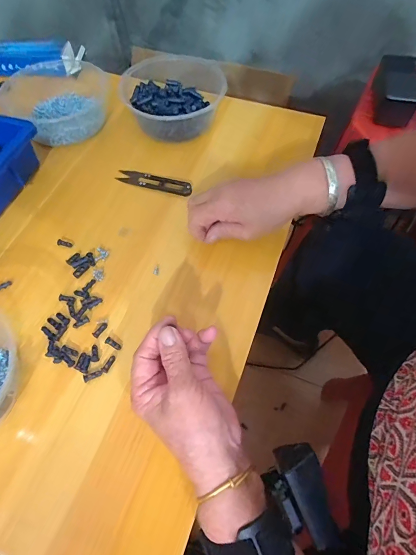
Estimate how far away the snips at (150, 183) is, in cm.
42.4
